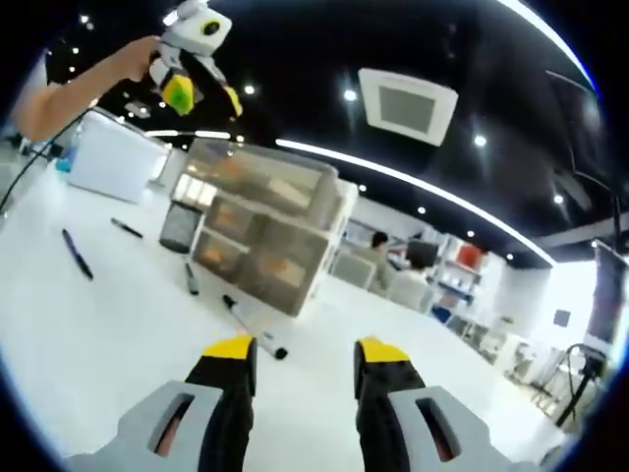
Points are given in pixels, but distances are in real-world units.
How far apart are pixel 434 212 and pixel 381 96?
3566 millimetres

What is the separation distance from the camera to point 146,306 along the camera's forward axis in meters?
0.163

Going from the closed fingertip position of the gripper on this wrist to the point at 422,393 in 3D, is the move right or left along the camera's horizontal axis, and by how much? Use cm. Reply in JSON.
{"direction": "right", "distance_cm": 2.9}

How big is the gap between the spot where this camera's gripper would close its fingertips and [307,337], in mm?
164

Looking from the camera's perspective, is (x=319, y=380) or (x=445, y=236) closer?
(x=319, y=380)

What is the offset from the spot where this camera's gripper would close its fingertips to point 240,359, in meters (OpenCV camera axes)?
(-0.042, -0.004, -0.048)

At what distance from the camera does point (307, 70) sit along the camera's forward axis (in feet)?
6.124

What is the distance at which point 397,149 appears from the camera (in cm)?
280.7

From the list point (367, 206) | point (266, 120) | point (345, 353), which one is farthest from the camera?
point (367, 206)

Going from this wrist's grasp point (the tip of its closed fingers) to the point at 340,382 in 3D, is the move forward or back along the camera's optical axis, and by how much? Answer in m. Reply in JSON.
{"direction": "forward", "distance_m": 0.061}

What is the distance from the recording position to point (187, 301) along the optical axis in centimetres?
22.1

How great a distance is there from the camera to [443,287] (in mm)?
4208

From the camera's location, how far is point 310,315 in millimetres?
376

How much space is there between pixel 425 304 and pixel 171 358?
2008mm

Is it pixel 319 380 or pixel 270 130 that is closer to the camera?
pixel 319 380

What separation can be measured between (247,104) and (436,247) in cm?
374.9

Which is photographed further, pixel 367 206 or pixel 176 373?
pixel 367 206

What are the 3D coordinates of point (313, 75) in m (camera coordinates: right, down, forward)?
(0.058, -2.039, 1.922)

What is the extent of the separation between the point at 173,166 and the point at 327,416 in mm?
6959

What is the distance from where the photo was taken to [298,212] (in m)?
0.203

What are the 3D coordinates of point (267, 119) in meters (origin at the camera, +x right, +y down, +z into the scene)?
(-0.741, -2.273, 3.292)

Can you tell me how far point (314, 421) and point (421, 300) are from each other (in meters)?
1.941

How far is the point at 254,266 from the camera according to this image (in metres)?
0.326

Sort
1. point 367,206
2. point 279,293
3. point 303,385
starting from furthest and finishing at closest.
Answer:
point 367,206
point 279,293
point 303,385

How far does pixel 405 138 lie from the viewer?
2462 mm

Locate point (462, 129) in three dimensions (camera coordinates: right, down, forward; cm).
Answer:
(182.2, -135.1, 168.2)

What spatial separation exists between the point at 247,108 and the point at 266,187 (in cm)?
387.2
